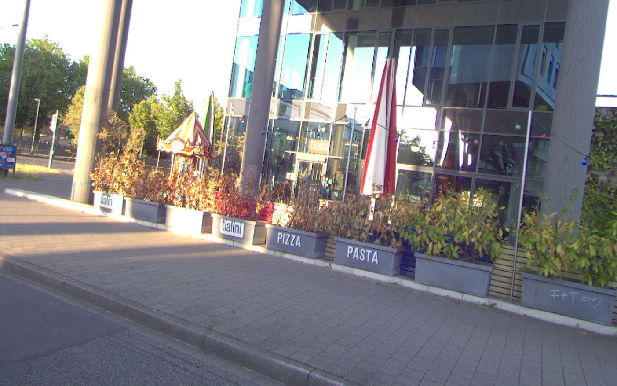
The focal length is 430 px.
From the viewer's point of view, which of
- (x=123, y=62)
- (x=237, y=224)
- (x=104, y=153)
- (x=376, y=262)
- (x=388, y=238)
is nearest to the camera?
(x=376, y=262)

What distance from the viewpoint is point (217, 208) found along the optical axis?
8804mm

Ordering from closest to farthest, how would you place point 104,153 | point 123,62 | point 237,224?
point 237,224 < point 104,153 < point 123,62

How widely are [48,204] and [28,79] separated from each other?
55114mm

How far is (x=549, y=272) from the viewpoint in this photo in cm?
547

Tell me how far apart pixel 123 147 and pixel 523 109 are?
472 inches

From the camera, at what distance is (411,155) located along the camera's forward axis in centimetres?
7545

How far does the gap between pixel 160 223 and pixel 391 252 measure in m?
4.95

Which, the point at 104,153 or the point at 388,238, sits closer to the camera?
the point at 388,238

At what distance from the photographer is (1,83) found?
6328cm

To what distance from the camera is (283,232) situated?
24.2 feet

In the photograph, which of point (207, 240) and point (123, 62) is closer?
point (207, 240)

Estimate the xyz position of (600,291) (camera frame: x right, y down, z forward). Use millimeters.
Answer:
(3479, 1120, 5343)

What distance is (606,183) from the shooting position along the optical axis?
16896 millimetres

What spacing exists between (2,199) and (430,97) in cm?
1306

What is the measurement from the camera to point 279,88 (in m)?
17.9

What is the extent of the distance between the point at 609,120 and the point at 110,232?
17.8m

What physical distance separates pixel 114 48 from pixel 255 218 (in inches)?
267

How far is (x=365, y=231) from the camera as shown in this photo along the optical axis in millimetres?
7210

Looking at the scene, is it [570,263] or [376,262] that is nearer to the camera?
[570,263]

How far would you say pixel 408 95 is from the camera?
15.5 meters

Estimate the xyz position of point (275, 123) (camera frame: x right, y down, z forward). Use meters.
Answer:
(-1.41, -2.79, 18.06)

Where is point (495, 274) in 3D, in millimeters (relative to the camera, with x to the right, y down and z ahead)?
(2654, 1111, 6318)
